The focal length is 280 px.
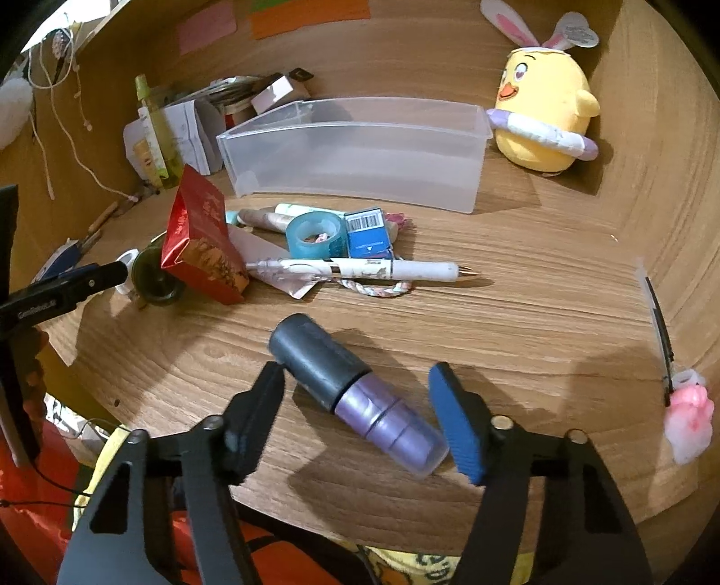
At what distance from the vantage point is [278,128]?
0.207 metres

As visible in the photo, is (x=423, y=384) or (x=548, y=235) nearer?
(x=423, y=384)

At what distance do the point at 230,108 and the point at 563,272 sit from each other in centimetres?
47.2

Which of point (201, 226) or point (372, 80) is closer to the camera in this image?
point (201, 226)

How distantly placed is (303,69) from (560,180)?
1.420 ft

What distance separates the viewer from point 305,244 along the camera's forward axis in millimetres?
166

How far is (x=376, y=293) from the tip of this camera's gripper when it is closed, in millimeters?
51

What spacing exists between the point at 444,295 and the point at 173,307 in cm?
19.0

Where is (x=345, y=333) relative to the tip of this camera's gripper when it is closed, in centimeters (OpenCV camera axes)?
(-0.6, -1.8, 1.9)

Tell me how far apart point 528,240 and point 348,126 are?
0.554 ft

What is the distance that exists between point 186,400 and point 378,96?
18.65 inches

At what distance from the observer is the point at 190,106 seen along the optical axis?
0.902 feet

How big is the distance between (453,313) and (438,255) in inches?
2.00

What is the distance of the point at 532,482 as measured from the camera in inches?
3.27

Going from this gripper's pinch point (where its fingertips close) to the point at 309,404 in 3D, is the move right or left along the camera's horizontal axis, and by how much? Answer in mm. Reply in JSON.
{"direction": "left", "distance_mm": 22}

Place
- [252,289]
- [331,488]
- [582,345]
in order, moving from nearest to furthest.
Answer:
[331,488], [582,345], [252,289]

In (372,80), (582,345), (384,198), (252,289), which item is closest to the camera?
(582,345)

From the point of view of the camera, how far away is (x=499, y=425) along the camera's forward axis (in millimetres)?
70

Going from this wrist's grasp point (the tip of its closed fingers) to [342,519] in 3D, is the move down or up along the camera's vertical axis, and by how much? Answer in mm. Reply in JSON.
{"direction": "down", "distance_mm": 51}

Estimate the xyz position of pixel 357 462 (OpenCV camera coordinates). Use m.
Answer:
(0.001, 0.069, 0.102)

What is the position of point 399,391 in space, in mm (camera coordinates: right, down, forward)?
(21, 43, 123)

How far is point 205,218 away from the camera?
17.0cm

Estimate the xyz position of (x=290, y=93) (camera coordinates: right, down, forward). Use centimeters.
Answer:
(-9.7, -31.1, 32.9)

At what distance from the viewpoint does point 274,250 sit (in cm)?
18.9

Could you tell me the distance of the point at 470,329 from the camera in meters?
0.141

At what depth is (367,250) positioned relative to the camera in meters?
0.172

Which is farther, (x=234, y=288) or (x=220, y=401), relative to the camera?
(x=234, y=288)
